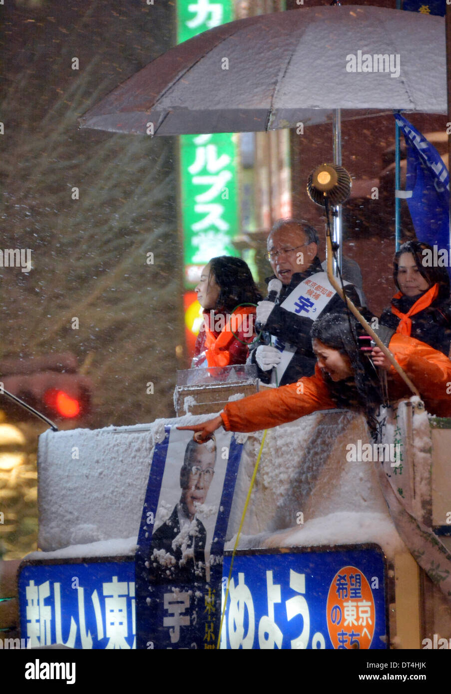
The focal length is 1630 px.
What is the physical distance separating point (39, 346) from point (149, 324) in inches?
71.5

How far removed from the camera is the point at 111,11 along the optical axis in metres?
24.4

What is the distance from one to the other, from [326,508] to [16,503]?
14792mm

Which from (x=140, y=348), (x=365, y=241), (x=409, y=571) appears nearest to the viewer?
(x=409, y=571)

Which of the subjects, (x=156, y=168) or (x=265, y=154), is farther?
(x=156, y=168)

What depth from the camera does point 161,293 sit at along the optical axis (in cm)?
2441

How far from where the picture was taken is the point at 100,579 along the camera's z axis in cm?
775

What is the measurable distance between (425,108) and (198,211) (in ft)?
46.5

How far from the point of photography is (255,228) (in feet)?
69.8

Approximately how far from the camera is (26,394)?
21.9 m

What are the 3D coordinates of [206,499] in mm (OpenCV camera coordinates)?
(-86, 689, 7391)

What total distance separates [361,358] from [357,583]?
97 cm

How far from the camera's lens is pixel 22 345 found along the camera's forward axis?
23875 millimetres

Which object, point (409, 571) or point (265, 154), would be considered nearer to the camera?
point (409, 571)

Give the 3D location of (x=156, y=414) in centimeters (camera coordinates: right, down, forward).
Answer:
(-97, 95, 2287)

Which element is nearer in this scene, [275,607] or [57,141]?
[275,607]

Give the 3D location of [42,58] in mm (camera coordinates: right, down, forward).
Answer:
(-2754, -4333, 24500)

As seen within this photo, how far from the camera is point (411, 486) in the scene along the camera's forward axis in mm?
6195

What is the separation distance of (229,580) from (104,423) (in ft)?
50.1

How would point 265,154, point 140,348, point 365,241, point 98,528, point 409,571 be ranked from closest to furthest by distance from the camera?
1. point 409,571
2. point 98,528
3. point 365,241
4. point 265,154
5. point 140,348

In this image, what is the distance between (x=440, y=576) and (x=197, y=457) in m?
1.75

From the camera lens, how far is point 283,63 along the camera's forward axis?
875 centimetres

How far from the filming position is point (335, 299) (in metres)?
8.16
